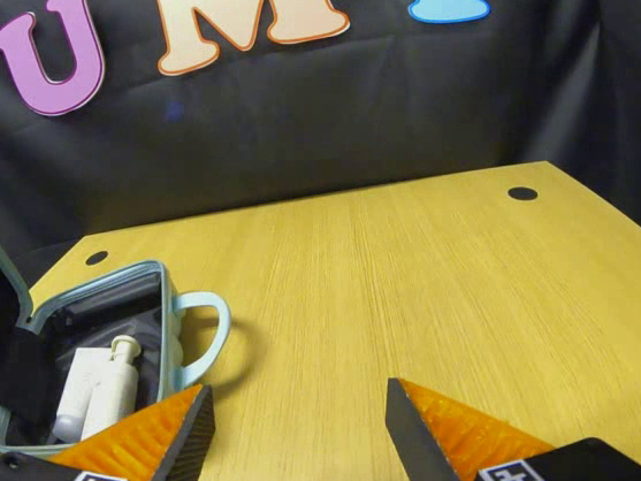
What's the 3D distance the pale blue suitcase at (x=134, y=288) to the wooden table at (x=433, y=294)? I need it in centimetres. My estimate is 41.6 centimetres.
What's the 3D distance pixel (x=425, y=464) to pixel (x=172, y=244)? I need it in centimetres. My estimate is 69.6 centimetres.
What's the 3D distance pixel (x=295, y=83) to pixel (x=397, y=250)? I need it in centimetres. My estimate is 39.5 centimetres.
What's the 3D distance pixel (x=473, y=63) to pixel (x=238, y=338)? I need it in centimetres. My estimate is 69.7 centimetres.
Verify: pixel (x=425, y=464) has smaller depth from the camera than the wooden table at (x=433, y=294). Yes.
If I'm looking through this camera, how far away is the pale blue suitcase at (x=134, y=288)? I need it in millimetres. It's 483 millimetres away.
